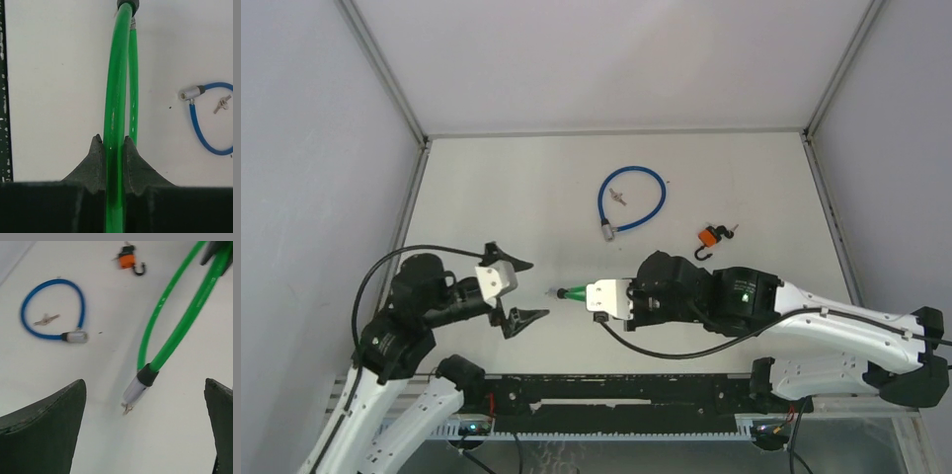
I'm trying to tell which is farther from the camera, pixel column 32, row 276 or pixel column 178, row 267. pixel column 32, row 276
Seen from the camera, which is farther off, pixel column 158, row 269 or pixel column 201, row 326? pixel column 158, row 269
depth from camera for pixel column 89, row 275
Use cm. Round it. 60
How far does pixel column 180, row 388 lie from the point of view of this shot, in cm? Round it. 39
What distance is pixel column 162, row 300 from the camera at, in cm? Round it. 48
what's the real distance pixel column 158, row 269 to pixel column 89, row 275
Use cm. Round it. 19
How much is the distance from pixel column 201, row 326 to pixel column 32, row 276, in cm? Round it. 52
